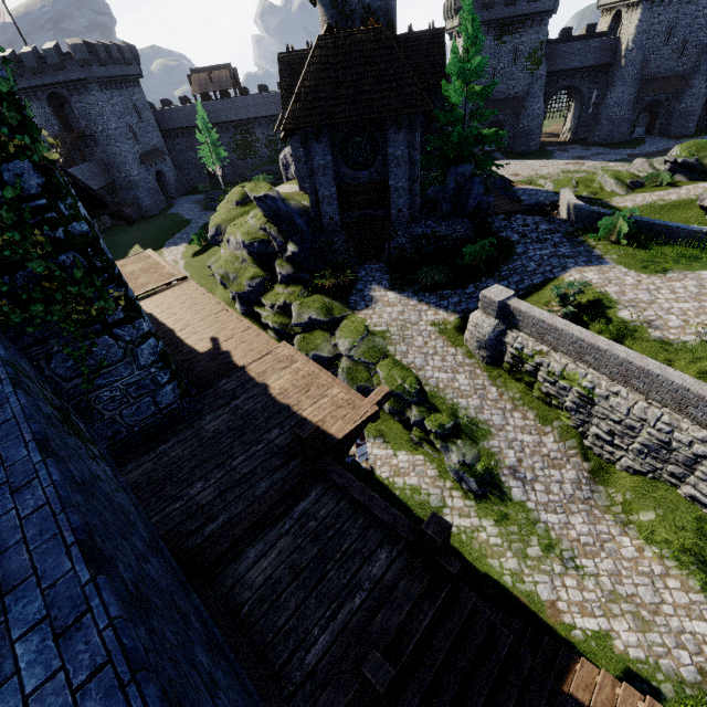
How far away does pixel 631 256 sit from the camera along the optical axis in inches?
614

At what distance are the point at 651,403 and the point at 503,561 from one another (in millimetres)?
6687

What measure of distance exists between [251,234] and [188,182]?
47.5 meters

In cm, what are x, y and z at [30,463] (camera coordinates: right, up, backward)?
(-296, -101, -324)

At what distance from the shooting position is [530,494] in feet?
39.8

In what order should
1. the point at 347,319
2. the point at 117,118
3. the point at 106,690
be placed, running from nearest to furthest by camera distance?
the point at 106,690 < the point at 347,319 < the point at 117,118

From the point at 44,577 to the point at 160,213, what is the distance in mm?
52705

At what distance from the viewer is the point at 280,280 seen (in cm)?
1988

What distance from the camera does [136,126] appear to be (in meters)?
44.7

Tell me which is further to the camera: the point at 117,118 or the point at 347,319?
the point at 117,118

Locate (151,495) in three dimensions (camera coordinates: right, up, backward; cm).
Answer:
(-420, -296, -737)

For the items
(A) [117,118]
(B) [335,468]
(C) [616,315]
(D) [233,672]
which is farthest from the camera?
(A) [117,118]

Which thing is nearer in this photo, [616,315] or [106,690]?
[106,690]

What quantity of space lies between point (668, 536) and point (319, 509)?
1117 cm

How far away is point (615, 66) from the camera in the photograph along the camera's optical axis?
4534cm

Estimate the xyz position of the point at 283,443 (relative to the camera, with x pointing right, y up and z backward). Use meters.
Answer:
(-1.59, -2.04, -8.00)

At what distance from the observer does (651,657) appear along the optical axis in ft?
29.4

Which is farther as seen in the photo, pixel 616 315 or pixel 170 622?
pixel 616 315

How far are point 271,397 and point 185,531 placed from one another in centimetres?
352

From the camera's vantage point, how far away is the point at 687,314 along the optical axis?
12.2m

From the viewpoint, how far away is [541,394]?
13766mm

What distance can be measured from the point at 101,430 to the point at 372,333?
1167 centimetres

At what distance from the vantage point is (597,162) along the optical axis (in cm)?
3997
